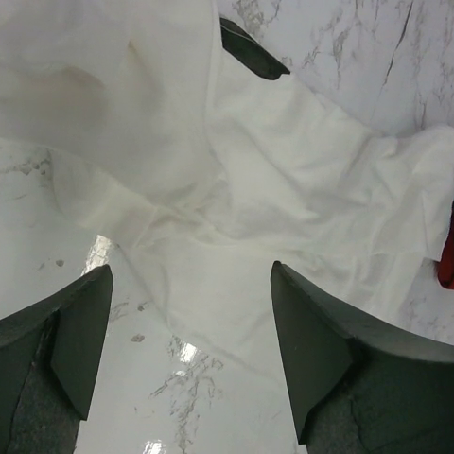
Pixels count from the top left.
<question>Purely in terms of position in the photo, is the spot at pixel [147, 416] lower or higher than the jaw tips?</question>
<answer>lower</answer>
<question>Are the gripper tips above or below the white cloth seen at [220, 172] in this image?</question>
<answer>below</answer>
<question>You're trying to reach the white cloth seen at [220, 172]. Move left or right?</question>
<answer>right</answer>
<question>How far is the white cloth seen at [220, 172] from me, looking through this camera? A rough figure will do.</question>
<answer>280 millimetres</answer>
